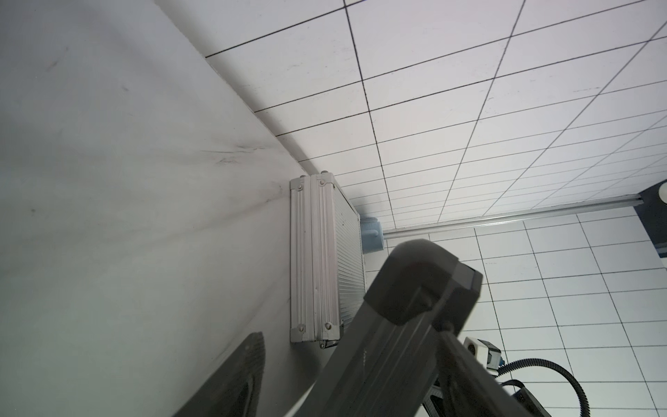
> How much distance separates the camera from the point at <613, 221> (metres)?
About 0.770 m.
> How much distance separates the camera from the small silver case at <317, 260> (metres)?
About 0.305 m.
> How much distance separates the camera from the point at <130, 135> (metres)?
About 0.140 m.
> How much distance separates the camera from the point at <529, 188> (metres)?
About 0.636 m.
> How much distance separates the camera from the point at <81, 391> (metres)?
About 0.103 m.
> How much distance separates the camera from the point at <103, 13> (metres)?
About 0.134 m.
